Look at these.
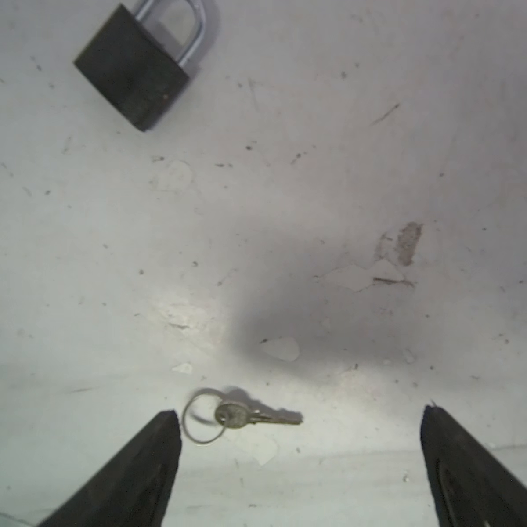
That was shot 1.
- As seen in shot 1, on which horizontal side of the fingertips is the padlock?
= left
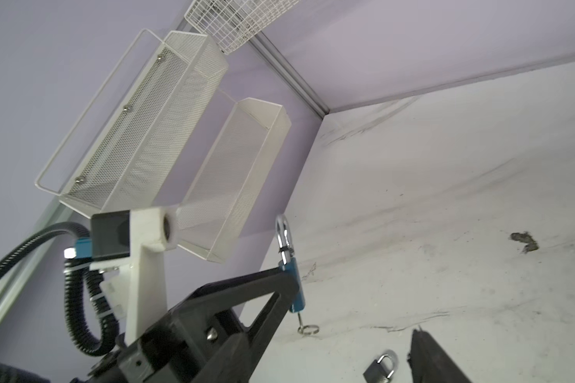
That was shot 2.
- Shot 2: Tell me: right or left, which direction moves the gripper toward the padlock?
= right
